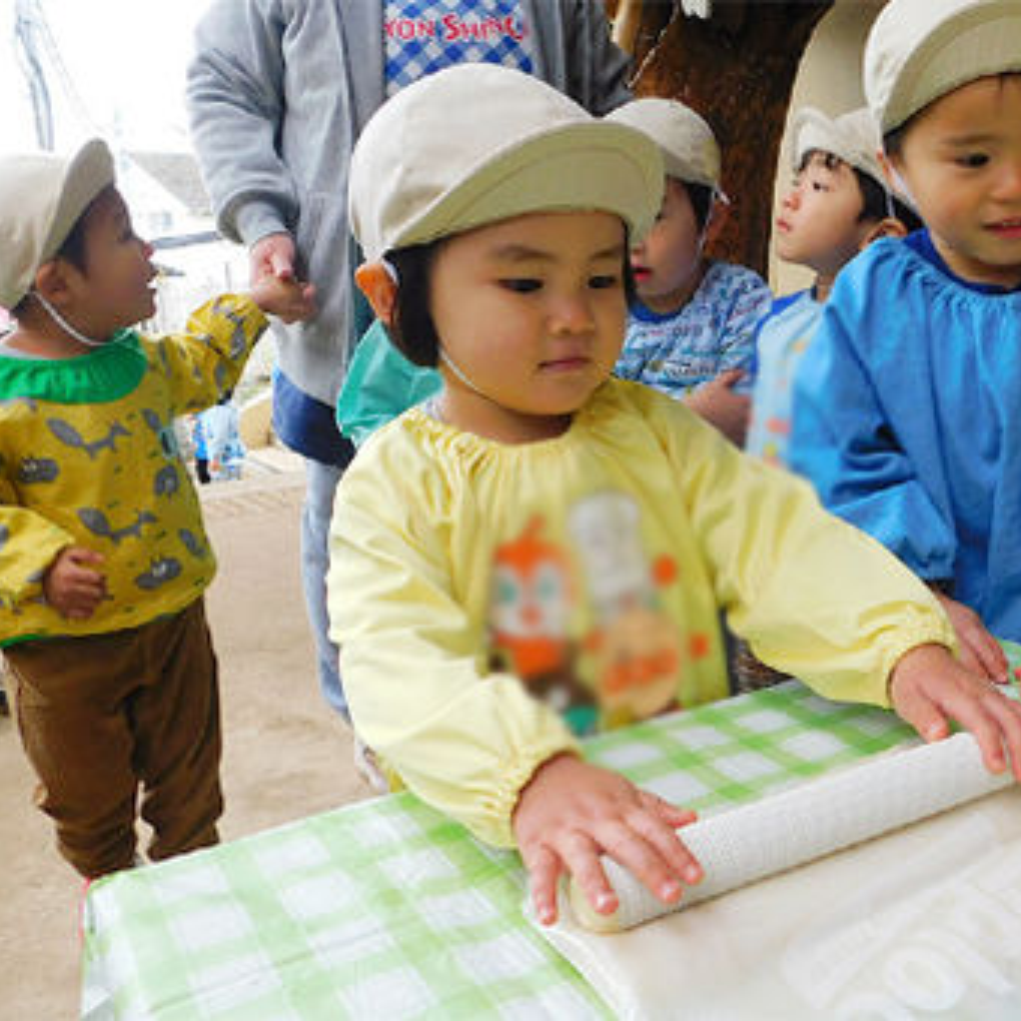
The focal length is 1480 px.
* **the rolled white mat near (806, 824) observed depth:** 785 mm.
